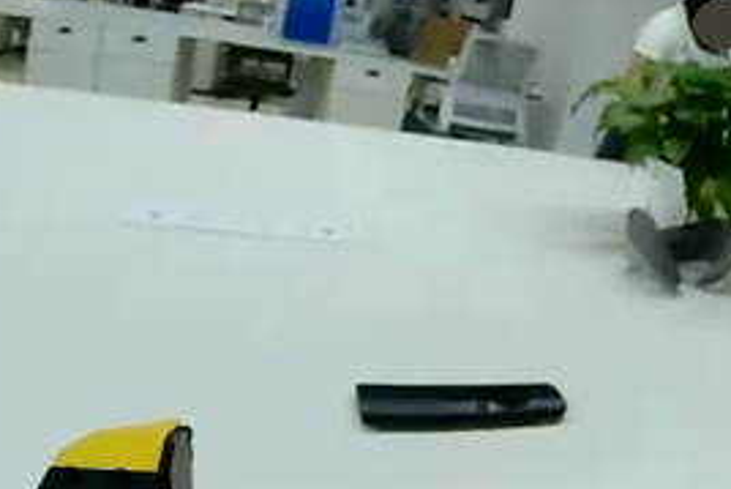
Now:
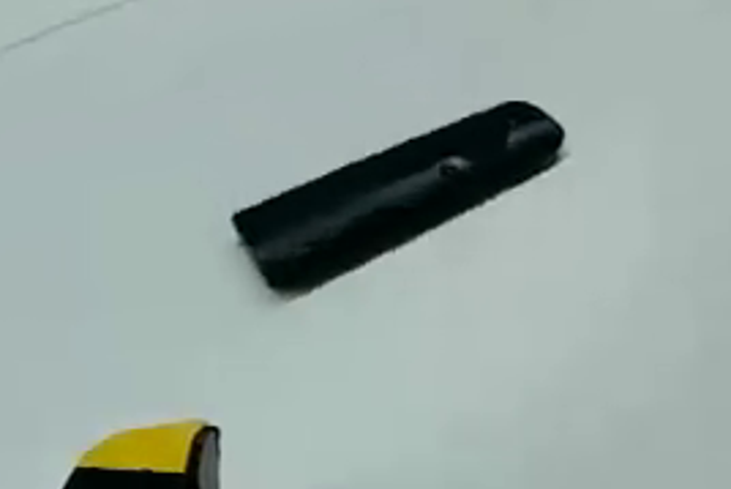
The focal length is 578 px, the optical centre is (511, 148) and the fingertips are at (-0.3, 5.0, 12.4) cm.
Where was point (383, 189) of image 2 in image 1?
[441, 403]
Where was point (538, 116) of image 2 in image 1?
[555, 396]
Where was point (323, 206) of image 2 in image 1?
[405, 398]
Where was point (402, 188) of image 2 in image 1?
[452, 407]
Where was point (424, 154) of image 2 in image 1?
[475, 393]
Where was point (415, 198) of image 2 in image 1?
[457, 412]
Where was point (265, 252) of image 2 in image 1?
[367, 407]
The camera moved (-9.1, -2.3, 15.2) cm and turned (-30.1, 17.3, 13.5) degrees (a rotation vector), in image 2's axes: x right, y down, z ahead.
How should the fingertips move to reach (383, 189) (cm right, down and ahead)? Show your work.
Match in image 1: (441, 403)
Lens distortion: significant, but it mostly cancels in the depth
Corrected for the turn = (441, 403) rotated by (30.1, -17.3, -13.5) degrees = (291, 121)
Shift in x = 291 − 383 = -92 px
Pixels from centre = 291 − 511 = -220 px
Depth = (focal length × move right − pixels from centre × move ahead) ÷ shift = (578 × (-9.1) − (-220) × 15.2) ÷ (-92) = (-5259.8 − (-3344)) ÷ (-92) = -1915.8 ÷ (-92) = 20.8 cm
Right of the camera = (x − centre x) × depth ÷ focal length = (383 − 511) × 20.8 ÷ 578 = -4.6 cm
Down from the camera = (y − centre y) × depth ÷ focal length = (189 − 148) × 20.8 ÷ 578 = 1.5 cm
From the fingertips = (right, down, depth) − fingertips = (-4.6, 1.5, 20.8) − (-0.3, 5.0, 12.4) = (-4.3, -3.5, 8.4) cm
Between the fingers? no
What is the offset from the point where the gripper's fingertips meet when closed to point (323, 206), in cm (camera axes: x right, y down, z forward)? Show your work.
Match in image 1: (405, 398)
Lens distortion: too large to triangulate
Depth by eye ≈ 20.4 cm
Right of the camera ≈ -6.9 cm
Down from the camera ≈ 2.1 cm
From the fingertips = (right, down, depth) − fingertips = (-6.9, 2.1, 20.4) − (-0.3, 5.0, 12.4) = (-6.6, -2.9, 8.0) cm
Between the fingers? no
